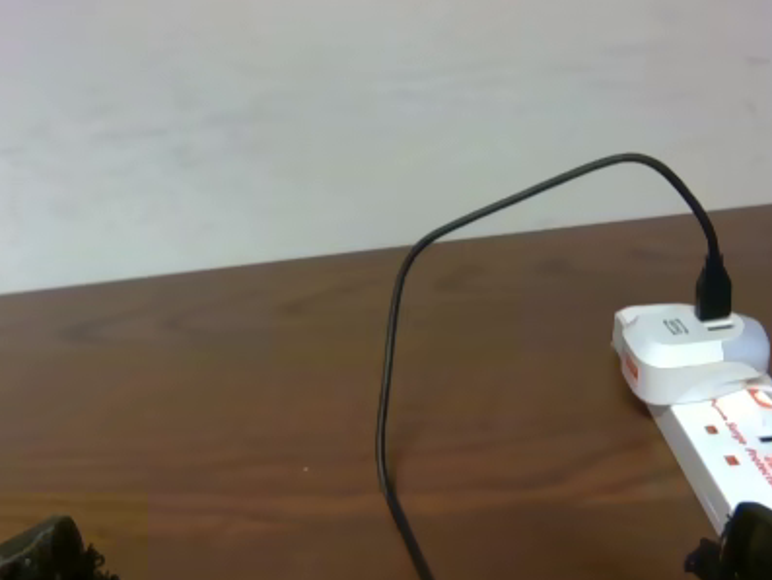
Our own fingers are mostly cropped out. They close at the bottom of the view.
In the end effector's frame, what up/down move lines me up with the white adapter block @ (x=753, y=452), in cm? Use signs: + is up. -10
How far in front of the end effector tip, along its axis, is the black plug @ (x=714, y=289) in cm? 24
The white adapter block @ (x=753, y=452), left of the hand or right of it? right
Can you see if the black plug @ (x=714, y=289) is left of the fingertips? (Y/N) N
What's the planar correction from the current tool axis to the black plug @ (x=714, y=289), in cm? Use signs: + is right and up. 17, -4
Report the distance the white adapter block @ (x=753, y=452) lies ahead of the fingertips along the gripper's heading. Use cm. 18
